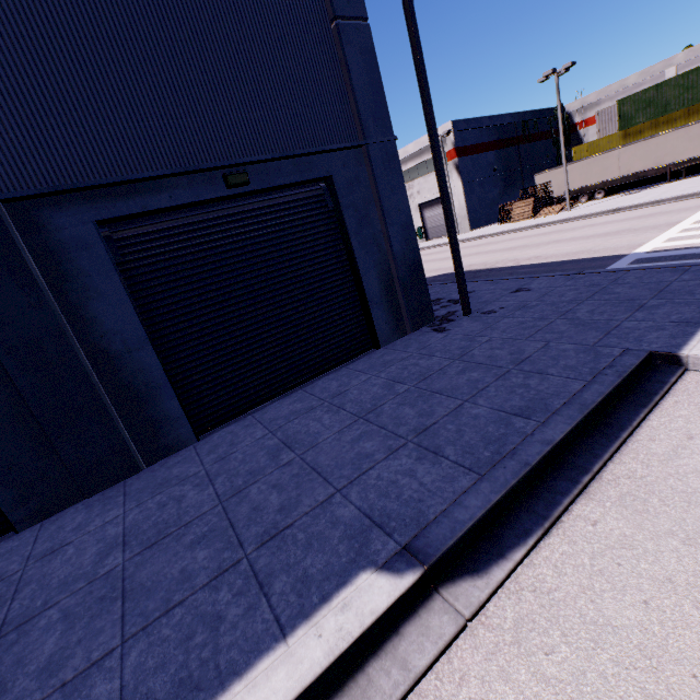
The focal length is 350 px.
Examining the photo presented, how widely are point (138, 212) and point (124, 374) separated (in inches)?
116

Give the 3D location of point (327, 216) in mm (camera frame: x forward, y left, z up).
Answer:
(8656, 555, 3314)

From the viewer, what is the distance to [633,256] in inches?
458

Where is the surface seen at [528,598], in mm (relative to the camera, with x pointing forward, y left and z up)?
(2920, -1492, -2076)

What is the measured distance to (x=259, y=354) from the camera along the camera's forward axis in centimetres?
810

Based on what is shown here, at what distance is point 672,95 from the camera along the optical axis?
98.6ft

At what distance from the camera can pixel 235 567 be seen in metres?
3.78

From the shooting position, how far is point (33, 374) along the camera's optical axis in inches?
220

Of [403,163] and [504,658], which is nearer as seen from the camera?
[504,658]

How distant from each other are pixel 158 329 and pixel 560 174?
4142 centimetres

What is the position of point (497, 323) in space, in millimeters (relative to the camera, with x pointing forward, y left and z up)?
(8586, -3609, 657)

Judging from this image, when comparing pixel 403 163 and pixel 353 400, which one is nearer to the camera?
pixel 353 400

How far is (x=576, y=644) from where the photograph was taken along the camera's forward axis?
2547 millimetres

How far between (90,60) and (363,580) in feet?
27.9

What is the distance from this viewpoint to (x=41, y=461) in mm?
5918

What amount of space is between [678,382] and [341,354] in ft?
21.4

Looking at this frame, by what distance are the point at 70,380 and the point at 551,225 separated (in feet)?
93.9

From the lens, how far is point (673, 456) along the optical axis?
12.6 ft

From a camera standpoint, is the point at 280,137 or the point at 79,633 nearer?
the point at 79,633

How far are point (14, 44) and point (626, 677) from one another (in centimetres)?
1006

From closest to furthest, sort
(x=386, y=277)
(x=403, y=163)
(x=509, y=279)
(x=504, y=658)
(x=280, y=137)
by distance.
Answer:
(x=504, y=658) → (x=280, y=137) → (x=386, y=277) → (x=509, y=279) → (x=403, y=163)

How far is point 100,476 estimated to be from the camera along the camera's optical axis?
621 cm

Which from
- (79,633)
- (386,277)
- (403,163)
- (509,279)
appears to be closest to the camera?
(79,633)
